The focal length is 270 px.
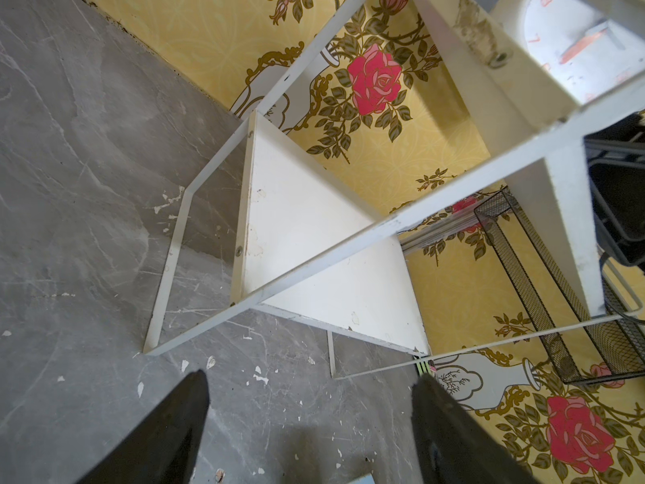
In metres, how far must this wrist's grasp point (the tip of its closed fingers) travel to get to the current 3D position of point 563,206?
0.131

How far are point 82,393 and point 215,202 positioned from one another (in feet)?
0.842

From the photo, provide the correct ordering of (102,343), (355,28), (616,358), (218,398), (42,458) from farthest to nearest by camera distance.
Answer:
(616,358) → (355,28) → (218,398) → (102,343) → (42,458)

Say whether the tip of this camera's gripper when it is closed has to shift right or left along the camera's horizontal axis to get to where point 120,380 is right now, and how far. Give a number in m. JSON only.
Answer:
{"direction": "left", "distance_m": 0.173}

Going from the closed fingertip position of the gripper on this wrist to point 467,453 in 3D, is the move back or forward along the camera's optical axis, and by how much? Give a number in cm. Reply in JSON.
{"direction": "back", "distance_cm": 2.9}

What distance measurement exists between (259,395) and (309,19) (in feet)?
1.778

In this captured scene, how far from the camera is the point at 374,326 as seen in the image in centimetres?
28.3

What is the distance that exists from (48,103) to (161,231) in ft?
0.559

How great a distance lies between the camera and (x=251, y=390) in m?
0.324

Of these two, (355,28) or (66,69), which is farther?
(355,28)

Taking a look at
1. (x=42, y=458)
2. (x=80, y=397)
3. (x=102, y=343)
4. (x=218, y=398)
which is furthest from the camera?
(x=218, y=398)

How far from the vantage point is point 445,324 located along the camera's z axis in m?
0.856

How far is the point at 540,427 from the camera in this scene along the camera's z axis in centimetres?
65.4

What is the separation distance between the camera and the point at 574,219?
13.5 centimetres

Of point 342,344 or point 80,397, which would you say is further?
point 342,344

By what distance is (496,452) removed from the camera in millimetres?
66

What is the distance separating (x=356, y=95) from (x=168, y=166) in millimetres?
397

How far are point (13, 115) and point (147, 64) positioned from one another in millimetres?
217

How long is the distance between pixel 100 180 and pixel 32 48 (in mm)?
163

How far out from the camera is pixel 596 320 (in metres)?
0.274

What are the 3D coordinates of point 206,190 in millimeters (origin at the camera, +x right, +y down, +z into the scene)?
(-175, -72, 392)

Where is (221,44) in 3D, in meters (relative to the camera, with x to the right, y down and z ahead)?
(-0.178, -0.326, 0.455)

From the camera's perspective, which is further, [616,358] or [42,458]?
[616,358]

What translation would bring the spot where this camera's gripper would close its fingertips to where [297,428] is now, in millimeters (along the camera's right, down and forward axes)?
(-27, 176, 256)

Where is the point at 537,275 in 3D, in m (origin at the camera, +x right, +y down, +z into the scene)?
(0.556, 0.081, 0.746)

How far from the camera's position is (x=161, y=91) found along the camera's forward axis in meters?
0.400

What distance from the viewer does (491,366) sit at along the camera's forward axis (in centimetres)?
74.9
